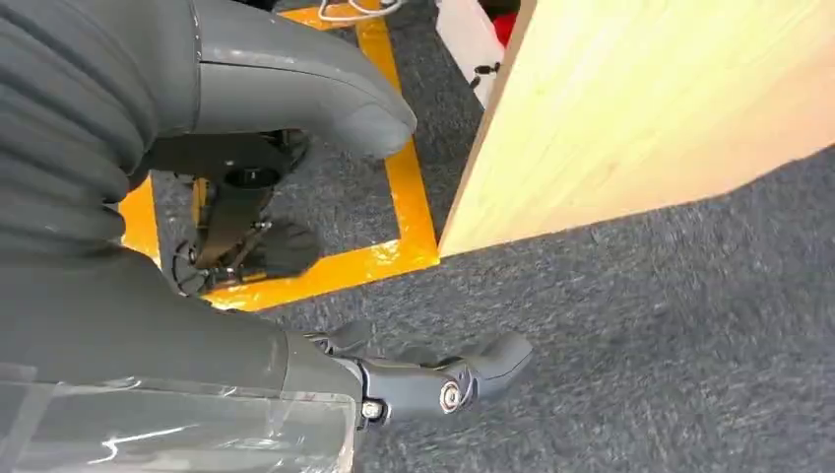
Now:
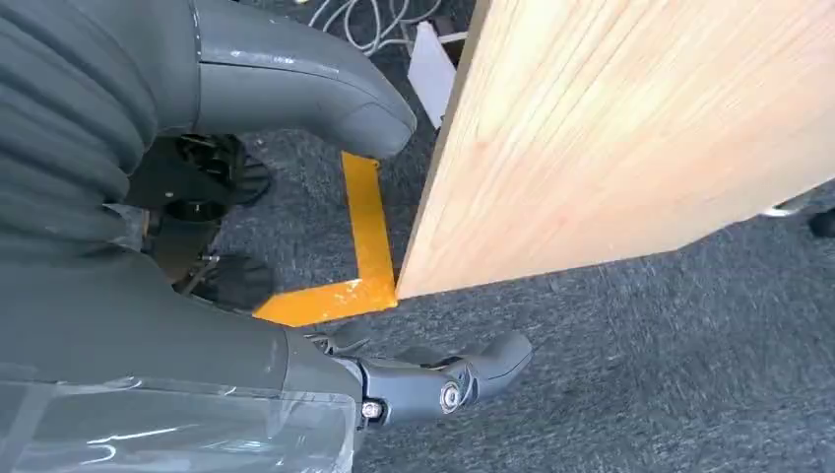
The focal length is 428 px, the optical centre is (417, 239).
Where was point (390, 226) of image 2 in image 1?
[428, 184]
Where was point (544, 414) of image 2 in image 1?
[590, 363]
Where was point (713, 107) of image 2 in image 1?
[789, 33]
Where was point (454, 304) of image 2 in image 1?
[496, 259]
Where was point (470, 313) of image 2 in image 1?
[512, 268]
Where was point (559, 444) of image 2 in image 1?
[606, 391]
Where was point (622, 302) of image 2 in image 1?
[668, 249]
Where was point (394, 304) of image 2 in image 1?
[437, 262]
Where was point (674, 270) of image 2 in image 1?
[723, 214]
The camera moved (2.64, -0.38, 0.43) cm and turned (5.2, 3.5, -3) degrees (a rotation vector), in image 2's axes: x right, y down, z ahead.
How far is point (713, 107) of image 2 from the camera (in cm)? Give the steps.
Match in image 1: (789, 33)
Lens distortion: small
Corrected for the turn = (789, 33) rotated by (-5.2, -3.5, 3) degrees = (742, 105)
Shift in x = 742 - 713 = 29 px
Pixels from centre = 742 - 417 = 325 px
Depth = (focal length * move right - pixels from centre * move ahead) / shift = (428 * 2.64 - 325 * 0.43) / 29 = (1129.92 - 139.75) / 29 = 990.17 / 29 = 34.1 cm
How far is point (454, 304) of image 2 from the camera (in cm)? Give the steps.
Match in image 1: (496, 259)
Lens distortion: small
Corrected for the turn = (496, 259) rotated by (-5.2, -3.5, 3) degrees = (468, 301)
Shift in x = 468 - 454 = 14 px
Pixels from centre = 468 - 417 = 51 px
Depth = (focal length * move right - pixels from centre * move ahead) / shift = (428 * 2.64 - 51 * 0.43) / 14 = (1129.92 - 21.93) / 14 = 1107.99 / 14 = 79.1 cm
